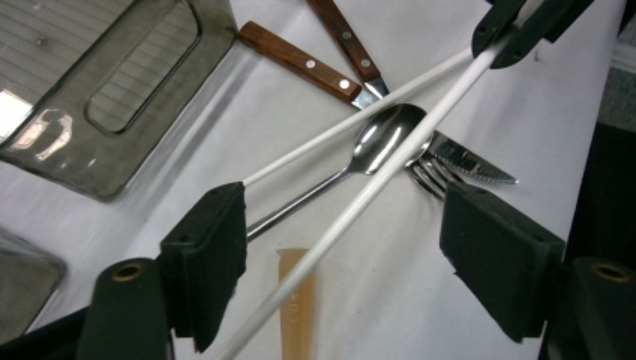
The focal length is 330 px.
[request] camera to the point at (504, 227) longer than camera to the spoon at (386, 138)?
[reply] No.
[request] From the camera's viewpoint, is the point at (152, 185) closer in than the point at (86, 141)?
[reply] No.
[request] Find the real distance, not the image one, between the spoon at (386, 138) and the point at (296, 167). Roughly is fine.
[reply] 0.06 m.
